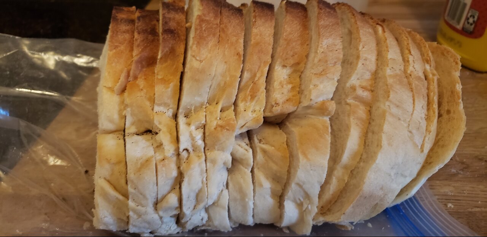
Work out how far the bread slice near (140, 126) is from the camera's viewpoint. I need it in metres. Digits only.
0.285
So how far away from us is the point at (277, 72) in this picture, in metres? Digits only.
0.290
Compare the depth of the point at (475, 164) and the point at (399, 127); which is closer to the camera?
point at (399, 127)
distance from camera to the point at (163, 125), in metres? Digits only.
0.276
